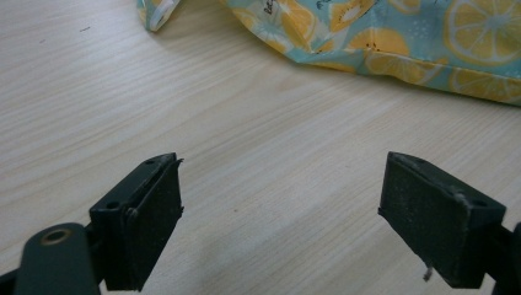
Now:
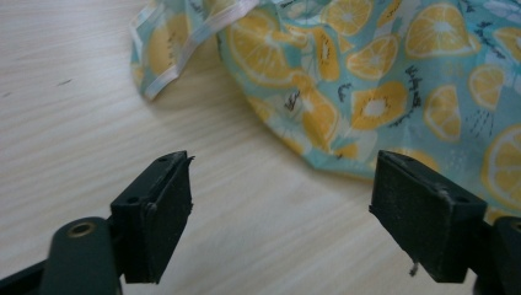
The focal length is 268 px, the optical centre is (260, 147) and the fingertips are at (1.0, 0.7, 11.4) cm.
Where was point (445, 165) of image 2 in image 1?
[410, 36]
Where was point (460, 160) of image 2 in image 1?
[423, 29]
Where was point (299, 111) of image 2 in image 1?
[277, 12]
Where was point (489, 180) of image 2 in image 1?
[451, 41]
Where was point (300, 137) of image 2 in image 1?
[282, 39]
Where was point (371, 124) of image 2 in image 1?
[347, 24]
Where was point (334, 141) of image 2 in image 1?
[315, 42]
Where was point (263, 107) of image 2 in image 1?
[247, 16]
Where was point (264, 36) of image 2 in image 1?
out of view
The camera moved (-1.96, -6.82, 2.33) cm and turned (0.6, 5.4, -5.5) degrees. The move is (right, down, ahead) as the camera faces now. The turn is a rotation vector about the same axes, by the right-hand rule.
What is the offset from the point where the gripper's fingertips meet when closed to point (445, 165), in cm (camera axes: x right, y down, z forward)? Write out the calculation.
Match in image 1: (410, 36)
Lens distortion: small
Corrected for the turn = (410, 36) rotated by (-0.6, -5.4, 5.5) degrees = (387, 57)
Disparity in y = 57 − 165 = -108 px
Pixels from centre = 57 − 147 = -90 px
Depth = (focal length × move down − pixels from centre × move ahead) / disparity = (268 × (-6.82) − (-90) × 2.33) / (-108) = (-1827.76 − (-209.7)) / (-108) = -1618.06 / (-108) = 15.0 cm
Right of the camera = (x − centre x) × depth / focal length = (445 − 260) × 15.0 / 268 = 10.4 cm
Down from the camera = (y − centre y) × depth / focal length = (165 − 147) × 15.0 / 268 = 1.0 cm
Offset = (right, down, depth) − fingertips = (10.4, 1.0, 15.0) − (1.0, 0.7, 11.4) = (9.4, 0.3, 3.6) cm
Between the fingers? no
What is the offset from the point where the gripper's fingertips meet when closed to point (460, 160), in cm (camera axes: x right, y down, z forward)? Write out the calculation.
Match in image 1: (423, 29)
Lens distortion: small
Corrected for the turn = (423, 29) rotated by (-0.6, -5.4, 5.5) degrees = (399, 52)
Disparity in y = 52 − 160 = -108 px
Pixels from centre = 52 − 147 = -95 px
Depth = (focal length × move down − pixels from centre × move ahead) / disparity = (268 × (-6.82) − (-95) × 2.33) / (-108) = (-1827.76 − (-221.35)) / (-108) = -1606.41 / (-108) = 14.9 cm
Right of the camera = (x − centre x) × depth / focal length = (460 − 260) × 14.9 / 268 = 11.1 cm
Down from the camera = (y − centre y) × depth / focal length = (160 − 147) × 14.9 / 268 = 0.7 cm
Offset = (right, down, depth) − fingertips = (11.1, 0.7, 14.9) − (1.0, 0.7, 11.4) = (10.1, 0.0, 3.5) cm
Between the fingers? no
